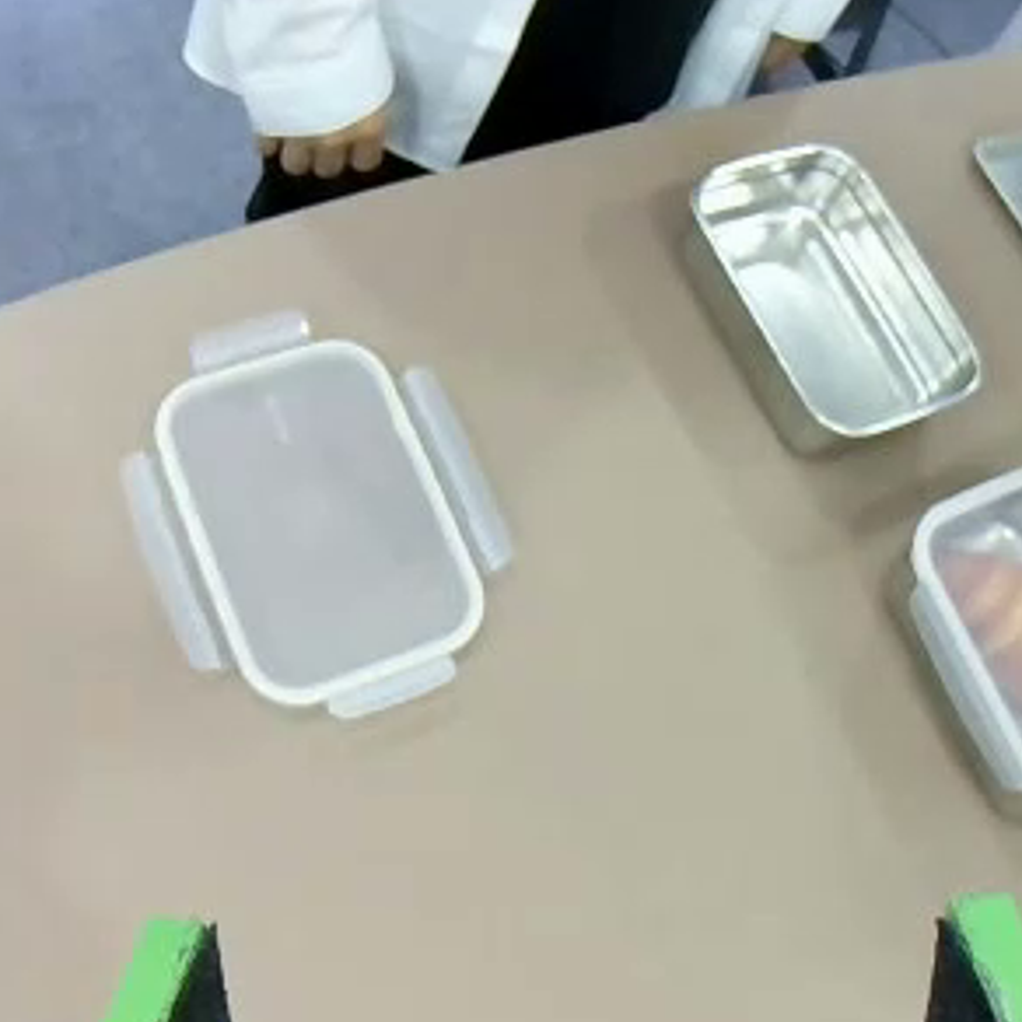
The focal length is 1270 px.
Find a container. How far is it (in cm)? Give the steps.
Location: (841, 327)
Edge pixels: (742, 158), (897, 424)
Apparent size = sqrt((897 - 742)^2 + (424 - 158)^2) = 308 px
Physical size: about 18.6 cm
Depth = focal length * physical size / apparent size = 1270 * 18.6 / 308 = 76.7 cm
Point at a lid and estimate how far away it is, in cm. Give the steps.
Location: (313, 509)
Edge pixels: (202, 568), (431, 472)
Apparent size = sqrt((431 - 202)^2 + (568 - 472)^2) = 248 px
Physical size: about 12.9 cm
Depth = focal length * physical size / apparent size = 1270 * 12.9 / 248 = 66.1 cm
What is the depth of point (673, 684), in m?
0.661
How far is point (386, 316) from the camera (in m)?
0.691
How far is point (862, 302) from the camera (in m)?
0.771
